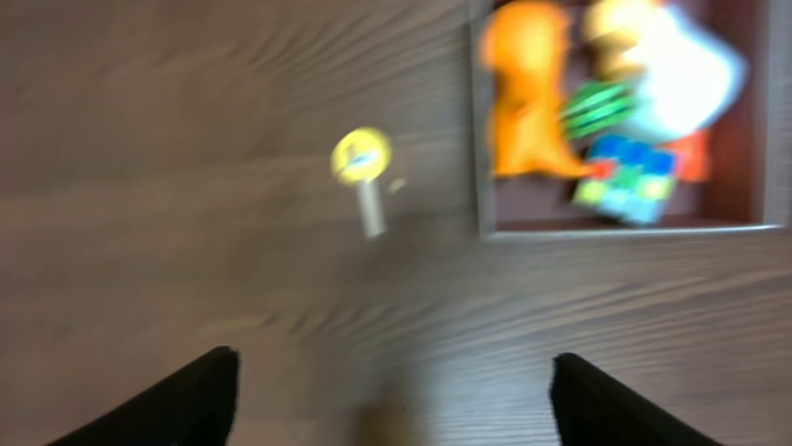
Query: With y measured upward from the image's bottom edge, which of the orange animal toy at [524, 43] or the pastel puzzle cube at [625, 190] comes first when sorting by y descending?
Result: the orange animal toy
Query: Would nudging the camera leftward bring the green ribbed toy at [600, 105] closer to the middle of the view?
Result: no
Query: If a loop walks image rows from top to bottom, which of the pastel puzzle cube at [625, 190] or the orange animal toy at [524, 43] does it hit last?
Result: the pastel puzzle cube
